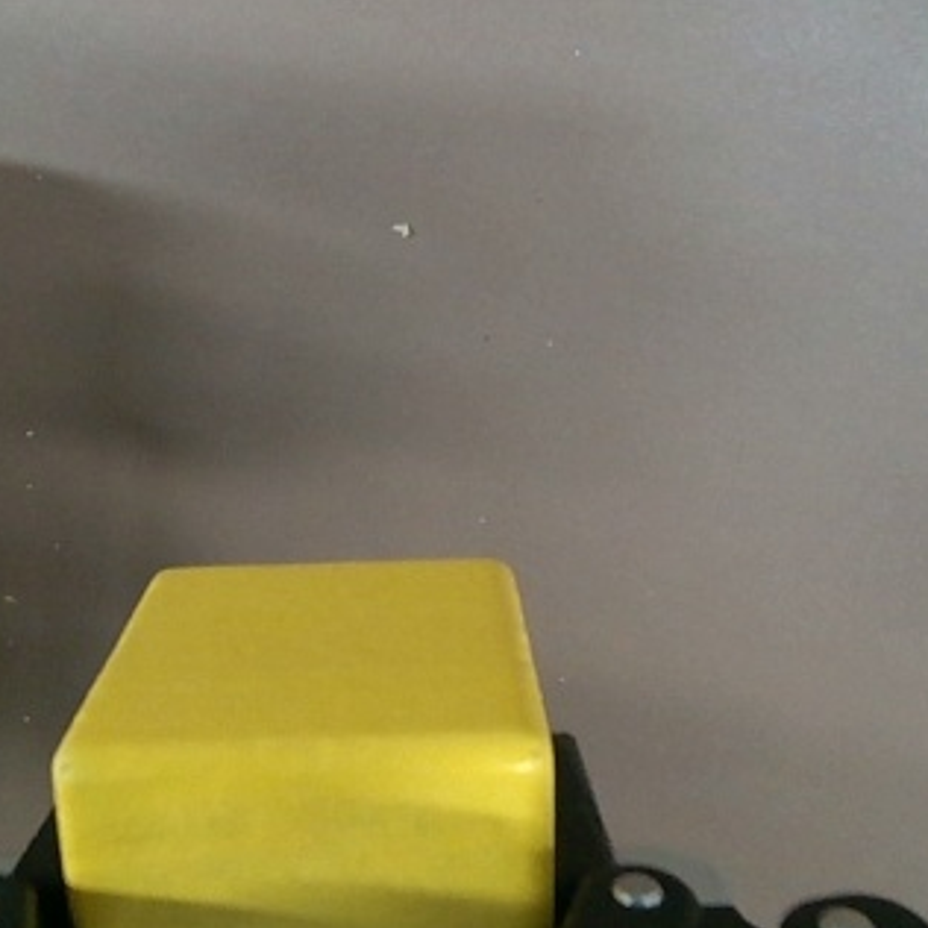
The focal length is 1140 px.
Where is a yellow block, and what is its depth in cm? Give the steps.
Position in the image: (306, 750)
Opposite edges: (60, 817), (550, 817)
Span in pixels = 550 - 60 = 490 px
Actual span: about 5.2 cm
Depth = focal length * actual span / span in pixels = 1140 * 5.2 / 490 = 12.1 cm
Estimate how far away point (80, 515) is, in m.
0.431
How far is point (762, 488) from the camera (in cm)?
36.9
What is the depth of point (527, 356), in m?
0.376
